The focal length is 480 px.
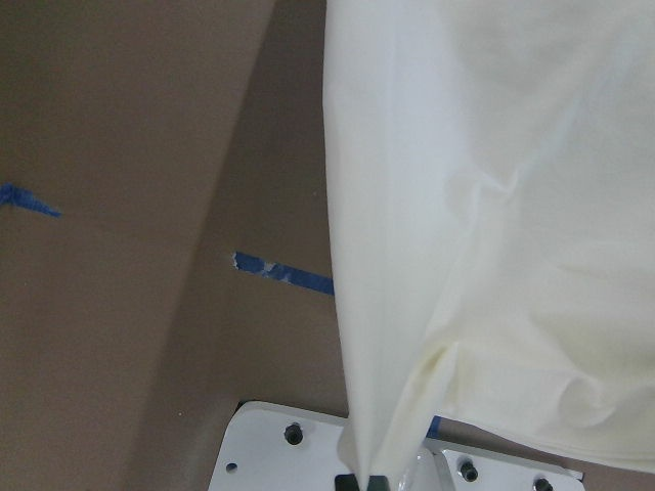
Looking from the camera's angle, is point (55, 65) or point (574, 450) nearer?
point (55, 65)

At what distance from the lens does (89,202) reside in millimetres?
275

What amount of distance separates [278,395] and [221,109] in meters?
0.18

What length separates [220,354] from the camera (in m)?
0.30

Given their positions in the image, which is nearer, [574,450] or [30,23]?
[30,23]

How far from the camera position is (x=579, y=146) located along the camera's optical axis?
0.32 m

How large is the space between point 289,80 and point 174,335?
171mm

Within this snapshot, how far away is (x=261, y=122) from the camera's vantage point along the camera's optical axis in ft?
0.95

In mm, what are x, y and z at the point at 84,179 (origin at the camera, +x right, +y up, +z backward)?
(-140, 40, -274)

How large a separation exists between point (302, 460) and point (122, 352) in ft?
0.42

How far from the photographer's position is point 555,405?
310 millimetres

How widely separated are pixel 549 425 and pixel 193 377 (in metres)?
0.23

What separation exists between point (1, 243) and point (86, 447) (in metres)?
0.13

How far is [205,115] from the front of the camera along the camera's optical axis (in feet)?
0.93

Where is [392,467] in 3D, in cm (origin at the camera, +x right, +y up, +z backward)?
(2.4, -8.1, -17.6)

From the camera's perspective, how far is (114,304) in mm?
283

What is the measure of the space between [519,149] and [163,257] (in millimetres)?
237

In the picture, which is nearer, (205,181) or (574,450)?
(205,181)

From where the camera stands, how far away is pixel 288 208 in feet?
0.97

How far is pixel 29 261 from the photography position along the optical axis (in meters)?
0.27

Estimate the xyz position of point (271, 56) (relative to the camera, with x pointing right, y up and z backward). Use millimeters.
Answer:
(-34, 115, -286)
